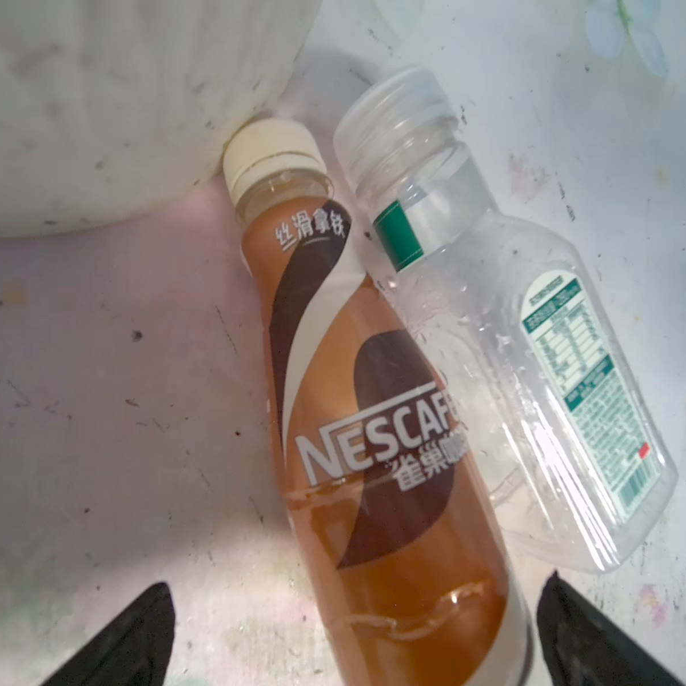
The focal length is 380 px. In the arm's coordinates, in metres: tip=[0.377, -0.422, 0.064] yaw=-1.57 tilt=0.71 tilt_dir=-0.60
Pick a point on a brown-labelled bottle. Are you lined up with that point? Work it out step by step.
Brown-labelled bottle: at (372, 416)
Where the gripper would land if lowered straight down: (288, 539)
Error right in the image: about 0.003 m
Error up in the image: about 0.041 m
Image right, in the arm's axes = (cos(yaw), sin(yaw)) = (cos(-1.57), sin(-1.57)) = (0.001, -1.000)
Image up, in the arm's axes = (-sin(yaw), cos(yaw)) = (1.000, 0.001)
Move = error right * image right + error up * image up = 0.003 * (0.001, -1.000) + 0.041 * (1.000, 0.001) = (0.041, -0.003) m
New position = tip + move = (0.377, -0.422) + (0.041, -0.003) = (0.418, -0.425) m
Length of the move = sqrt(0.041^2 + (-0.003)^2) = 0.041 m
Lined up (within 0.02 m)? 0.041 >= 0.02, so no
